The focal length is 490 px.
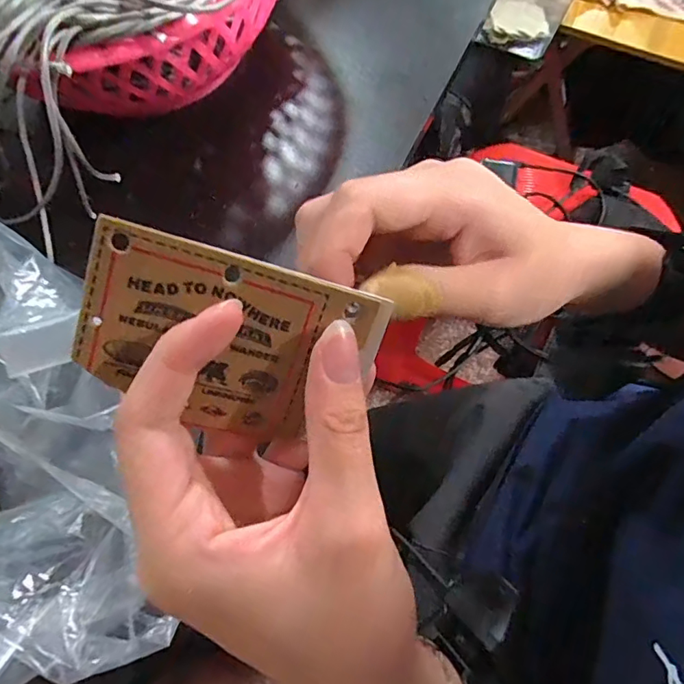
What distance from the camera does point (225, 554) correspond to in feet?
0.417

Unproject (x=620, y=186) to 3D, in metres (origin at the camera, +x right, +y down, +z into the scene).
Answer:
(0.388, -0.216, 0.681)

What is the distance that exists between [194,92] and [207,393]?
322mm

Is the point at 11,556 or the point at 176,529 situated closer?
the point at 176,529

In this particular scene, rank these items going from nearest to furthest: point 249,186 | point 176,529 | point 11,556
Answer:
point 176,529, point 11,556, point 249,186

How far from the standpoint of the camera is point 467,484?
1.444 feet

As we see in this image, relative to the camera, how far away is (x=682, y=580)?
0.661 ft

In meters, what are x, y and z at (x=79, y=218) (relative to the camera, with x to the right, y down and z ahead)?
(-0.200, -0.094, 0.372)

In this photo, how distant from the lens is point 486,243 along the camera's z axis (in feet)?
0.553

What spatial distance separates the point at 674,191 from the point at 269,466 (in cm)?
124.5

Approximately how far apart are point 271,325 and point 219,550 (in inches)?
2.43

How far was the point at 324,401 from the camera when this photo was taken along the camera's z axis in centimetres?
13.9

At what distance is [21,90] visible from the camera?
29.8 centimetres

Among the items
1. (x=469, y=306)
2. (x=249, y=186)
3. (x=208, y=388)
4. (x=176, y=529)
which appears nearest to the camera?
(x=176, y=529)

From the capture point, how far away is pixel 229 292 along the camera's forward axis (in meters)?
0.139

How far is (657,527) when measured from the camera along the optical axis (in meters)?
0.226

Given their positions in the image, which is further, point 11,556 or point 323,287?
point 11,556

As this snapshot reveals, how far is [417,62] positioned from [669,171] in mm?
743

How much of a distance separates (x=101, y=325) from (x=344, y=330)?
67 millimetres

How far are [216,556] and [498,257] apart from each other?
13.1cm

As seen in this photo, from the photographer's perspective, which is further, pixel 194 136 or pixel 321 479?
pixel 194 136

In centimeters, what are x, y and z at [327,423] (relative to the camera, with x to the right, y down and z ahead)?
(-0.4, 2.3, 13.7)

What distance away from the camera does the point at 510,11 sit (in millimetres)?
647
